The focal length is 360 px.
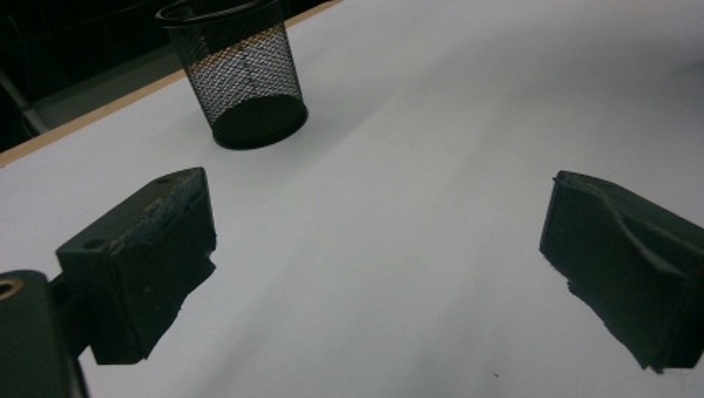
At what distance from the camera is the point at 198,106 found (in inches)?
14.35

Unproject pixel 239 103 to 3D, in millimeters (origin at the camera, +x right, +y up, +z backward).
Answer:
(-85, 73, -277)

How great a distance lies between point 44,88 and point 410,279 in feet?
5.714

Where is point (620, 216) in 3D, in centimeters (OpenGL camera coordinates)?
(5.1, -0.3, -6.8)

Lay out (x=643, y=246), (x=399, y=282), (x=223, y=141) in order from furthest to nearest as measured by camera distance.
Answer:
(x=223, y=141) > (x=399, y=282) > (x=643, y=246)

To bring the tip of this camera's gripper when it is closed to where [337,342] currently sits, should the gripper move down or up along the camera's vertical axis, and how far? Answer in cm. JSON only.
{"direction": "down", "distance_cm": 5.4}

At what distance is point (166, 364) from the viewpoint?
0.154 metres

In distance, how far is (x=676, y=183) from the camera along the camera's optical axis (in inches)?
7.63

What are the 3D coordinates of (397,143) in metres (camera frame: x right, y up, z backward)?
(0.034, 0.040, -0.262)

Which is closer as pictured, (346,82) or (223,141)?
(223,141)

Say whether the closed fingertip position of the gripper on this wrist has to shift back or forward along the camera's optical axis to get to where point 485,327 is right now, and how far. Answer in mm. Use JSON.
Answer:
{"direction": "forward", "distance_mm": 34}

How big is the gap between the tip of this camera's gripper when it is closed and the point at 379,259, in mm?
74

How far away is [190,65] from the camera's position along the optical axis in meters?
0.254

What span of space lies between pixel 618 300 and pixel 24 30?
1848 millimetres

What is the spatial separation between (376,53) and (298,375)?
356mm

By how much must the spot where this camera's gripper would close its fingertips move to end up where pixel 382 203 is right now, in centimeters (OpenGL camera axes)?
(0.9, 0.4, -10.2)

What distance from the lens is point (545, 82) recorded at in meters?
0.303

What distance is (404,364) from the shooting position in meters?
0.140

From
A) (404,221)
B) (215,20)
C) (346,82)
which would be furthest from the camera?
(346,82)

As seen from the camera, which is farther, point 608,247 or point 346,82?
point 346,82

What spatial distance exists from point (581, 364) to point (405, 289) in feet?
0.234

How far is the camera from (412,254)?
18.1 cm

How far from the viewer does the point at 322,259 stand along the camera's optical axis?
0.187m

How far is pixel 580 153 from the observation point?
22.5 centimetres

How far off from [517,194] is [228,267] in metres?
0.165

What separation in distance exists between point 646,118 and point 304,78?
29.4cm
